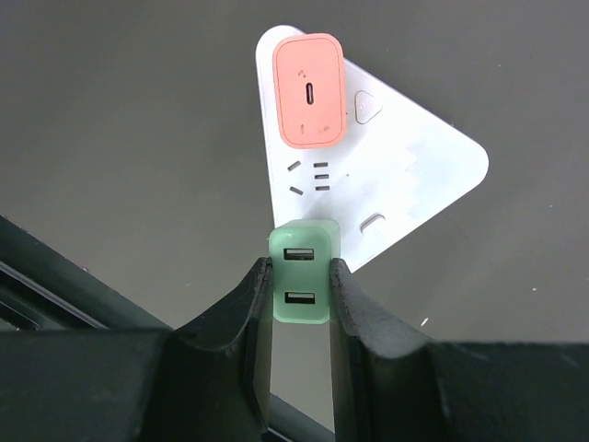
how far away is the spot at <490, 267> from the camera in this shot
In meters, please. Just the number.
0.266
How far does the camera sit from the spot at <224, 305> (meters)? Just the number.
0.096
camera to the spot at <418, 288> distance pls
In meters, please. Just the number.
0.264
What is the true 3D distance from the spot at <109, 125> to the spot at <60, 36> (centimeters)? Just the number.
5.0
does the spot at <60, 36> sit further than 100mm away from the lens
yes
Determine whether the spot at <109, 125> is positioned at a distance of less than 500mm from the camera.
yes
